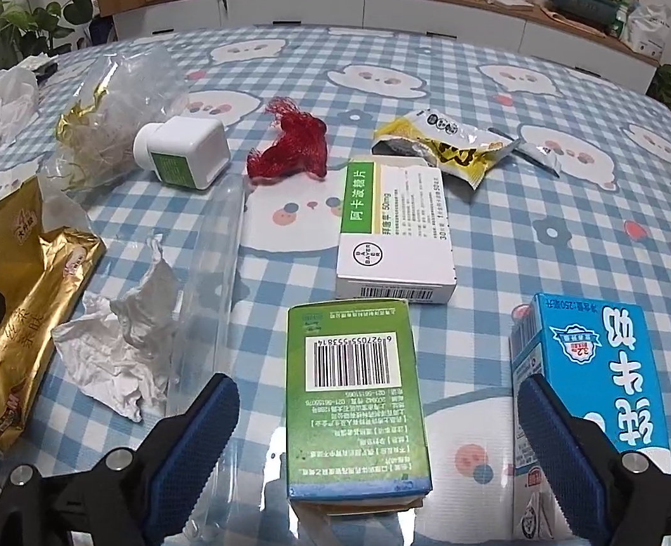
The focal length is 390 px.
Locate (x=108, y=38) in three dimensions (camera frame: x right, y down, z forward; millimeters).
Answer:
(-1091, -1067, 1346)

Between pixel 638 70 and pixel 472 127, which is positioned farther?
pixel 638 70

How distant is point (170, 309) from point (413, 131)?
22.7cm

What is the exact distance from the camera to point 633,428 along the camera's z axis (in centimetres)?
11.8

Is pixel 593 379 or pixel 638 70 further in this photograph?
pixel 638 70

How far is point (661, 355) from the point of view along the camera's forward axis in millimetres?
176

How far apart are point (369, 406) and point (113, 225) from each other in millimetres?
225

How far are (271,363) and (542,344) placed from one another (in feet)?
0.414

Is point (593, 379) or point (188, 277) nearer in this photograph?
point (593, 379)

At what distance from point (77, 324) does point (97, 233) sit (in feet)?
0.362

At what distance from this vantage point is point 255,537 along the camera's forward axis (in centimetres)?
13.8

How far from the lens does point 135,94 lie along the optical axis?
244 mm

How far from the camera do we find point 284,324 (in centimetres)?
20.1

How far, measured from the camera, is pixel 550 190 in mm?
264

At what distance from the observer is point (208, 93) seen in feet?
1.182

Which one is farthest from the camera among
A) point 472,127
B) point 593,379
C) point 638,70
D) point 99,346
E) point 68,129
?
point 638,70

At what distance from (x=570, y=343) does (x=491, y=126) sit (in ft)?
0.796

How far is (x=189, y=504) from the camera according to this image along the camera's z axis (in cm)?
7.5

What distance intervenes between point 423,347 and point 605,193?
219 mm

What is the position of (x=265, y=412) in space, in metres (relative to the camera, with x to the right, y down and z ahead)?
(-0.034, 0.065, 0.173)

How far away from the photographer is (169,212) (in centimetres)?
25.4

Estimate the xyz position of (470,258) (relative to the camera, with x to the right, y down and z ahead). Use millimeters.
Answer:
(81, -9, 225)

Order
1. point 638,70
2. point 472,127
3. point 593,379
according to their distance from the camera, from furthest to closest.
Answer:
point 638,70
point 472,127
point 593,379
